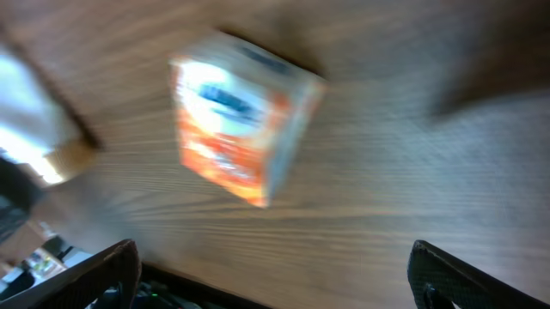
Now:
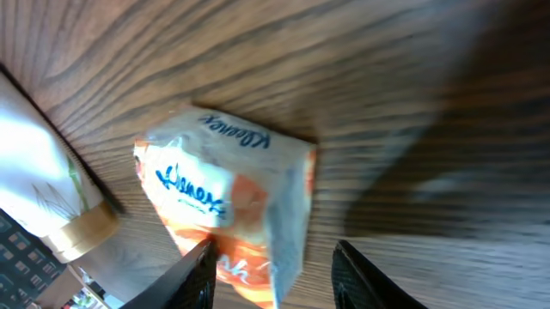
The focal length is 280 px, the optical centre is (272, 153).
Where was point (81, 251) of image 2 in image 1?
[62, 177]
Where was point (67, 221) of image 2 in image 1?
[49, 151]
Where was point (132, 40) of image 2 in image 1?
out of view
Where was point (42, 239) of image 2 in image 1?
[20, 165]
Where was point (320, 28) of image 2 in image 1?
out of view
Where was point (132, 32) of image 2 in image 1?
out of view
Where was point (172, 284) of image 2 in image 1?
on the gripper
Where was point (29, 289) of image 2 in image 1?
out of view
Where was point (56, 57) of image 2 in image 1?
out of view
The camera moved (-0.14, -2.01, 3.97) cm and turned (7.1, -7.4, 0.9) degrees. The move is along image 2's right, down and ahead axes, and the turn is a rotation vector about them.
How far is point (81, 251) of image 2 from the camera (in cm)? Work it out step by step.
Same point in image 1: (62, 177)
Lens distortion: small
With the camera's turn undone = (62, 177) rotated by (-7.1, 7.4, -0.9) degrees = (111, 212)
Parallax in y = 212 - 251 = -39 px
Pixels from centre = 212 - 153 = 59 px
Depth = (focal length * move down - pixels from centre * move ahead) / parallax = (280 * (-2.01) - 59 * 3.97) / (-39) = (-562.8 - 234.23) / (-39) = -797.03 / (-39) = 20.4 cm
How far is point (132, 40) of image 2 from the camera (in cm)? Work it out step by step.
Same point in image 1: out of view, so can't triangulate
Depth ~ 10.2 cm
